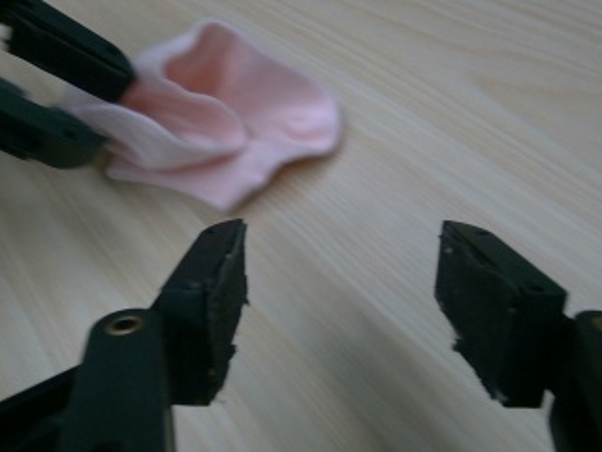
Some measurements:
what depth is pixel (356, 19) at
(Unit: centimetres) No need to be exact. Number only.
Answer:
21
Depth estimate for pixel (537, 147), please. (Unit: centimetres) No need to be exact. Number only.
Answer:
16
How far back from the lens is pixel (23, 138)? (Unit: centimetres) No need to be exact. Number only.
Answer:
15
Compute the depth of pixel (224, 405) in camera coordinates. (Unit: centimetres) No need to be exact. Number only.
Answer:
13
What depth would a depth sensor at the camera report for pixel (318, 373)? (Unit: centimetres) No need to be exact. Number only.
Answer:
13
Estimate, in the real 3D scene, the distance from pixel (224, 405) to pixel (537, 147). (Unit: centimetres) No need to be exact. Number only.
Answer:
15
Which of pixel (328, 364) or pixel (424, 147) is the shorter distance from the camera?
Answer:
pixel (328, 364)
